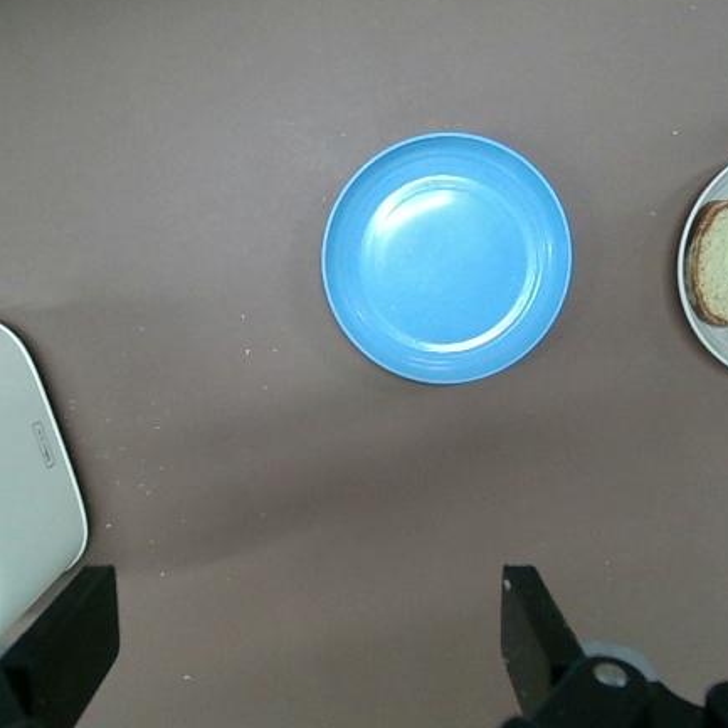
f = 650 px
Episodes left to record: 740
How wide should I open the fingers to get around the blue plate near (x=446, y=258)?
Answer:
19.9 centimeters
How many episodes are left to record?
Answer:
There are 740 episodes left to record.
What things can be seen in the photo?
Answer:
A blue plate, sliced bread on a white dish, a pale rounded object at the left edge, some crumbs and two dark gripper fingers are in view.
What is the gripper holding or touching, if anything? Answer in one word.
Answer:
Nothing
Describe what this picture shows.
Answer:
It is a view looking down at a brownish-grey surface with an empty round plate near the middle, other items partly in view at the sides and a gripper at the bottom.
